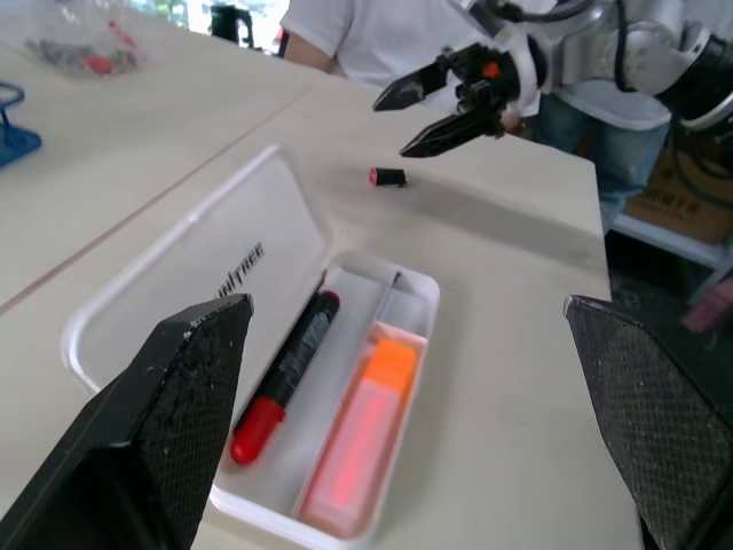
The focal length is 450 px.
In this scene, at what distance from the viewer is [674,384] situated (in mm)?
66

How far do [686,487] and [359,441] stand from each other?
7.40 inches

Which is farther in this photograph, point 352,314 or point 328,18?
point 328,18

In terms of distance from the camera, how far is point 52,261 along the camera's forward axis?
301mm

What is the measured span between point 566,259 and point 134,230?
0.376 meters

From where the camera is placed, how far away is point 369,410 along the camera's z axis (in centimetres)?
24.9

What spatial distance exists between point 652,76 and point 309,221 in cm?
29.5

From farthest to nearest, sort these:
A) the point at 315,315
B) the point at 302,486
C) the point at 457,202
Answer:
1. the point at 457,202
2. the point at 315,315
3. the point at 302,486

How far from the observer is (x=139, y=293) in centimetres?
19.3

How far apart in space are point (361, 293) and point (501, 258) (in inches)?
5.79

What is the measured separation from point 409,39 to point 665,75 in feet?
2.016

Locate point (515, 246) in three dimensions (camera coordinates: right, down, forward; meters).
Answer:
(0.141, -0.028, 0.425)

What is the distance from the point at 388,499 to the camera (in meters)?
0.232

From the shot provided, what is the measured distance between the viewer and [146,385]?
6.3 centimetres

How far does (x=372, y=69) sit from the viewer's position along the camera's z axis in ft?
3.022

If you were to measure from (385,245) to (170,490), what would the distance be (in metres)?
0.329

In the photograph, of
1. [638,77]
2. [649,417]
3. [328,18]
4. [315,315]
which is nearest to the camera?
[649,417]

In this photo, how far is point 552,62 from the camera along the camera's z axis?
1.199ft

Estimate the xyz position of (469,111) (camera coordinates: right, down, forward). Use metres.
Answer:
(0.085, -0.136, 0.370)

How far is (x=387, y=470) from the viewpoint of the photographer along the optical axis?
23.6cm

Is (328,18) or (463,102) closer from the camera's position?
(463,102)

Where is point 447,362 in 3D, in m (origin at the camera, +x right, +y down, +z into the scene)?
(0.055, 0.058, 0.306)

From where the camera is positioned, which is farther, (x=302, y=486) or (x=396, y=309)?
(x=396, y=309)
